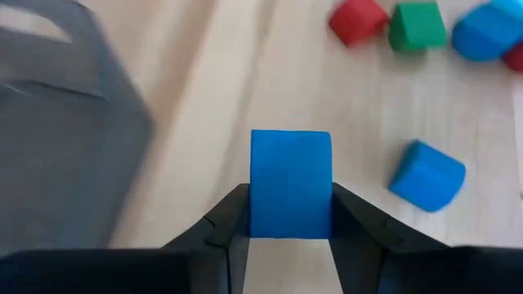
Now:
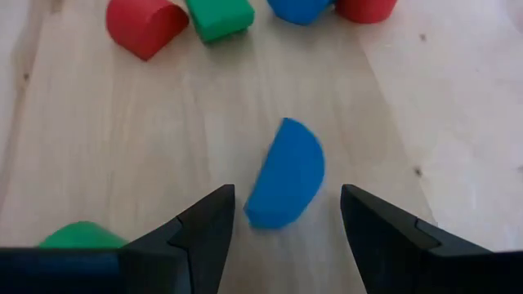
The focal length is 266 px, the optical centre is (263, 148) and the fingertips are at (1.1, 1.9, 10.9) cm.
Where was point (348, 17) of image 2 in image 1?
[511, 65]
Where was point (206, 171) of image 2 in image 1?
[376, 140]
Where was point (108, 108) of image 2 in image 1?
[316, 73]
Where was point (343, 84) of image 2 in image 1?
[487, 115]
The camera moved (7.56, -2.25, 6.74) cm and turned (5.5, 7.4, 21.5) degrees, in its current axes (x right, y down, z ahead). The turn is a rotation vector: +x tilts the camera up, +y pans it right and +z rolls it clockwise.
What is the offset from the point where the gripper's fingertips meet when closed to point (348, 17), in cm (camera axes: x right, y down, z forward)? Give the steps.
In image 1: (511, 65)
Lens distortion: small
With the camera's turn undone = (511, 65) rotated by (-5.5, -7.4, -21.5) degrees = (411, 30)
Parallax in x = 411 - 348 = 63 px
Pixels from centre = 411 - 263 = 148 px
Depth = (focal length · move right - pixels from centre · move ahead) / parallax = (266 · 7.56 - 148 · 6.74) / 63 = (2010.96 - 997.52) / 63 = 1013.44 / 63 = 16.1 cm
Right of the camera = (x - centre x) · depth / focal length = (348 - 263) · 16.1 / 266 = 5.1 cm
Down from the camera = (y - centre y) · depth / focal length = (17 - 148) · 16.1 / 266 = -7.9 cm
From the fingertips = (right, down, depth) - fingertips = (5.1, -7.9, 16.1) - (1.1, 1.9, 10.9) = (4.0, -9.8, 5.2) cm
Between the fingers? no
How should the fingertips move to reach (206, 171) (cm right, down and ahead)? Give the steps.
In image 1: (376, 140)
Lens distortion: small
With the camera's turn undone = (376, 140) rotated by (-5.5, -7.4, -21.5) degrees = (332, 132)
Parallax in x = 332 - 206 = 126 px
Pixels from centre = 332 - 263 = 69 px
Depth = (focal length · move right - pixels from centre · move ahead) / parallax = (266 · 7.56 - 69 · 6.74) / 126 = (2010.96 - 465.06) / 126 = 1545.9 / 126 = 12.3 cm
Right of the camera = (x - centre x) · depth / focal length = (206 - 263) · 12.3 / 266 = -2.6 cm
Down from the camera = (y - centre y) · depth / focal length = (171 - 148) · 12.3 / 266 = 1.1 cm
From the fingertips = (right, down, depth) - fingertips = (-2.6, 1.1, 12.3) - (1.1, 1.9, 10.9) = (-3.7, -0.8, 1.4) cm
Between the fingers? maybe
